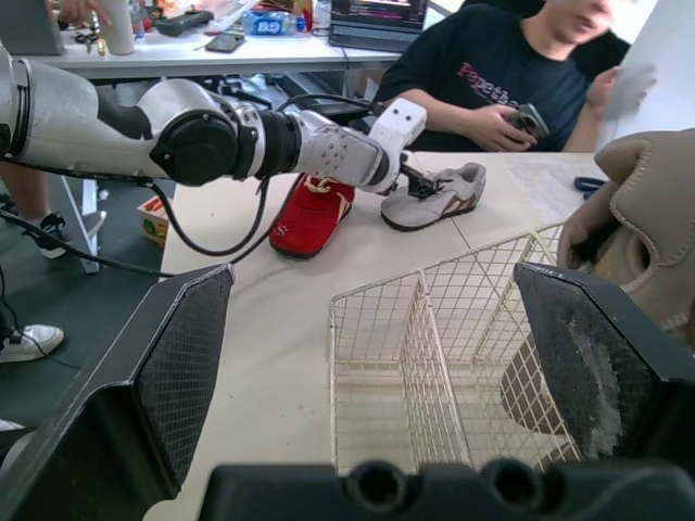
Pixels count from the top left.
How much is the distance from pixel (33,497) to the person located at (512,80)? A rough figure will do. approximately 104cm
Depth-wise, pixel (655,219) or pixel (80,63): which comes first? pixel (655,219)
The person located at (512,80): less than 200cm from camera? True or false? true
